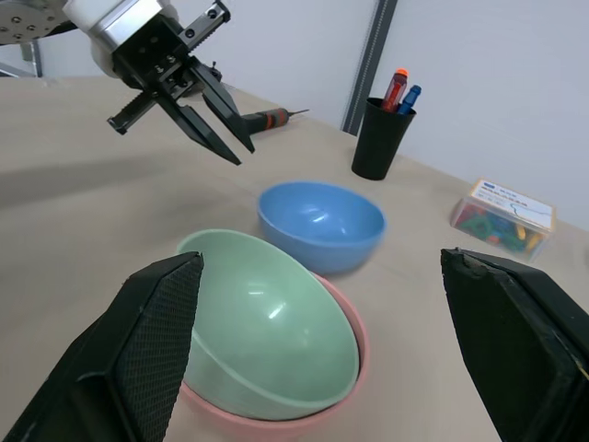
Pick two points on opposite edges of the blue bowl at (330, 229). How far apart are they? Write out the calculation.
Physical span ~ 12.3 cm
Edge pixels: (271, 188), (369, 256)
Span in pixels = sqrt((369 - 271)**2 + (256 - 188)**2) = 119 px
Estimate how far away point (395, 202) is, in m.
0.556
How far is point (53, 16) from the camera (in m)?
0.277
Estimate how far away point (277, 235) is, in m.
0.331
